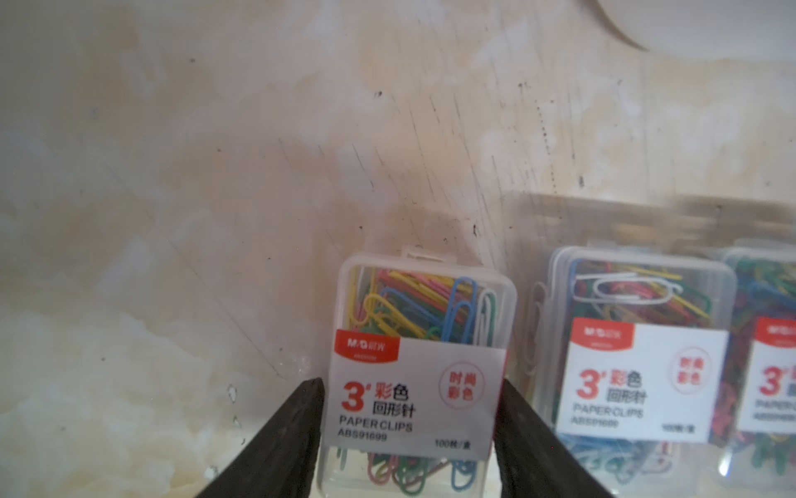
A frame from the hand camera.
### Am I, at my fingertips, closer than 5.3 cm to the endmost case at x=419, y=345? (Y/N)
Y

